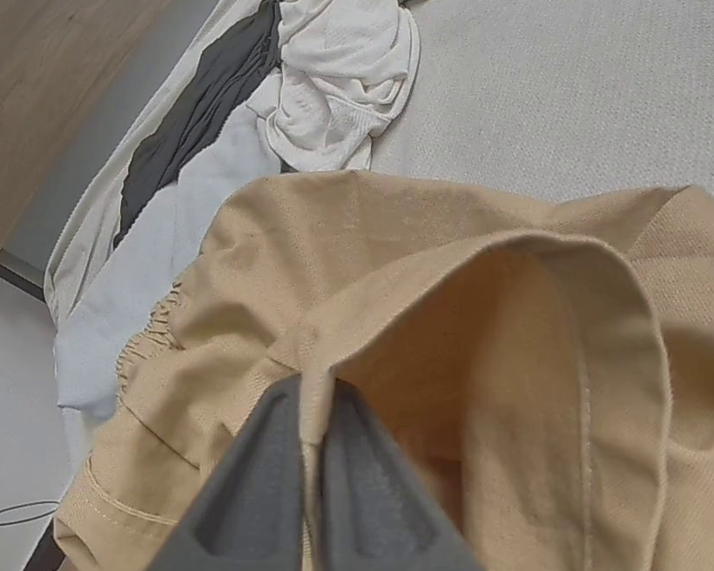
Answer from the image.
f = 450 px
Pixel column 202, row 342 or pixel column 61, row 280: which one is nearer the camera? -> pixel column 202, row 342
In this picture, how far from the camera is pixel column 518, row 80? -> 21 centimetres
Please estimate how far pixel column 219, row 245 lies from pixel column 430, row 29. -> 21 centimetres
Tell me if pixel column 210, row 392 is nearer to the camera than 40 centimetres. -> yes
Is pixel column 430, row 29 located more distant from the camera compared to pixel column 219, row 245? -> yes
